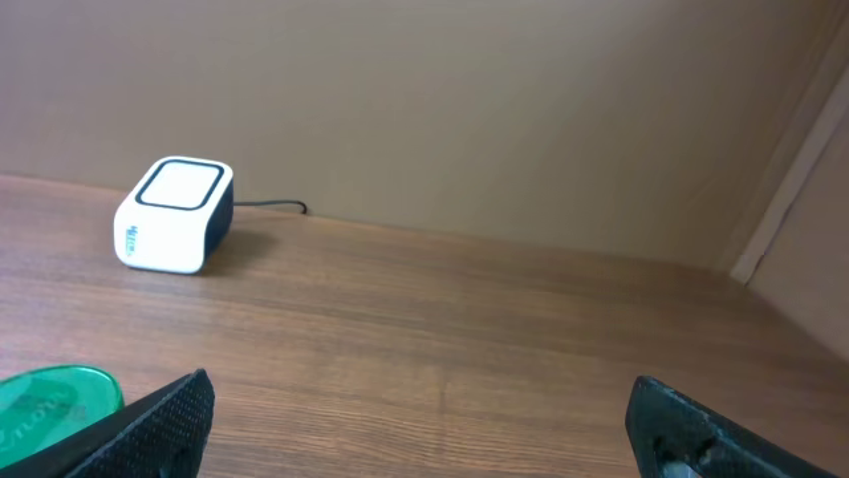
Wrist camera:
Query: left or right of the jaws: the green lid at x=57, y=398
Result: I'd say left.
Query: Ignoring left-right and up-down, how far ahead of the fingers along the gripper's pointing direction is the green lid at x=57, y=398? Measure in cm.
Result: 7.8 cm more.
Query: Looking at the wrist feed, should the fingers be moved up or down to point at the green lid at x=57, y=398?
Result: Down from the camera's view.
